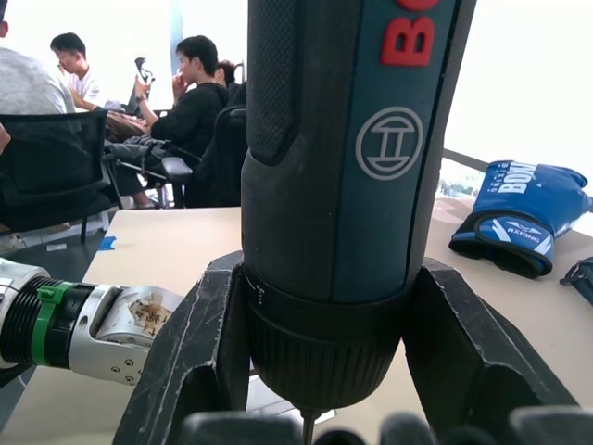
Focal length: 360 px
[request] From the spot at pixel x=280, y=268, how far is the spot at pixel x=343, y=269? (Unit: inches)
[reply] 0.5 in
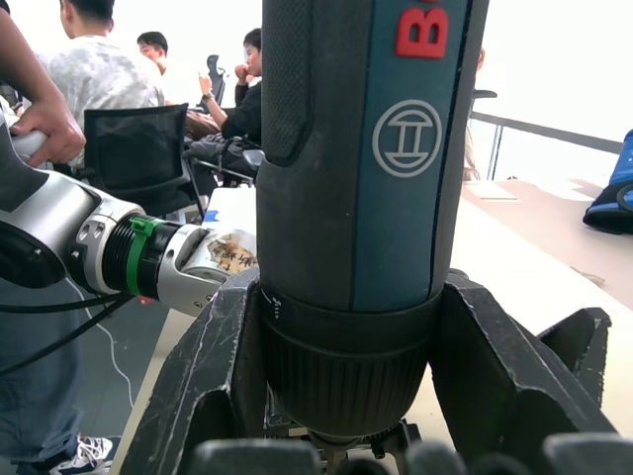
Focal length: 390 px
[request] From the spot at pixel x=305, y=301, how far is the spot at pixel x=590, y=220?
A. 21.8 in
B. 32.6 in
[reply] A.
